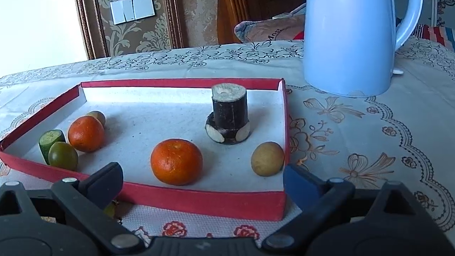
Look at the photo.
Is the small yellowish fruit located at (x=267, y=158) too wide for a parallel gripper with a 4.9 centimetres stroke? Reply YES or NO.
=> NO
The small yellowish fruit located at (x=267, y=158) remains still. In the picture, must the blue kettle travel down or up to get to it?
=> Down
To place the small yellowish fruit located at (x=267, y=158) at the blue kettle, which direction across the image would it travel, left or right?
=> Right
